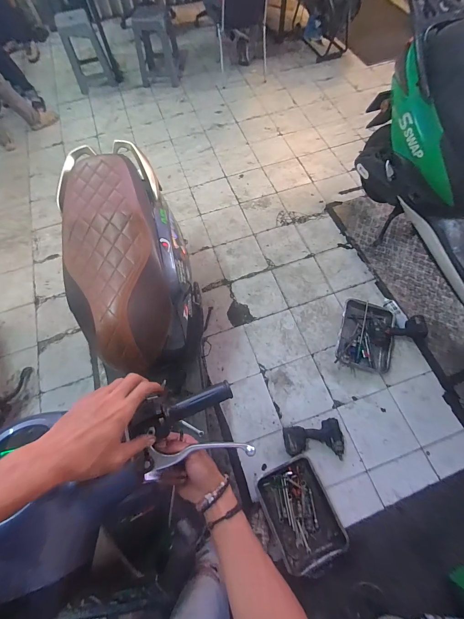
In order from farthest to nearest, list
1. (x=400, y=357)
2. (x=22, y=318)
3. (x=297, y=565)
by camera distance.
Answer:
(x=22, y=318) → (x=400, y=357) → (x=297, y=565)

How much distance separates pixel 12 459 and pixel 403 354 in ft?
5.656

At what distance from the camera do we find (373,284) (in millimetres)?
1674

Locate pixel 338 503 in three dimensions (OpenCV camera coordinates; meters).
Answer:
(0.488, 0.889, 1.214)

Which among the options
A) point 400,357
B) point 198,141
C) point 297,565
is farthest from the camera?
point 198,141

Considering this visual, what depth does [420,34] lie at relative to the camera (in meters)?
1.124

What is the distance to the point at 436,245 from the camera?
4.420ft

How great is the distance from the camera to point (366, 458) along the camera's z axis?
1.312 metres

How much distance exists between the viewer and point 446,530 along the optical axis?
1.191m

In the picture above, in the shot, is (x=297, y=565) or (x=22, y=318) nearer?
(x=297, y=565)

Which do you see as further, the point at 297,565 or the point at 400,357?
the point at 400,357

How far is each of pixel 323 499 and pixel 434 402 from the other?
78.8 cm

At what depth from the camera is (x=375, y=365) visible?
4.866ft

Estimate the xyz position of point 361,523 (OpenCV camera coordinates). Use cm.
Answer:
(58.4, 96.2, 118.8)

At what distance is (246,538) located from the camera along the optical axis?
0.410 meters

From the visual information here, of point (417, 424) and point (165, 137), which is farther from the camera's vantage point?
point (165, 137)

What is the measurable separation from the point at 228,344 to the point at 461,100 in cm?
160.1

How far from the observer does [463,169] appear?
1.244 meters

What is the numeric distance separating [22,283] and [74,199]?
1.255 meters

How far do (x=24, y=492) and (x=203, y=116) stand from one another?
2.877 m

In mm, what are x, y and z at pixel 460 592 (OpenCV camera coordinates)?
(921, 1140, 1066)

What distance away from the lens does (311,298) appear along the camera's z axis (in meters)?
1.643

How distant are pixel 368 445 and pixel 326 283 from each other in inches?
35.61
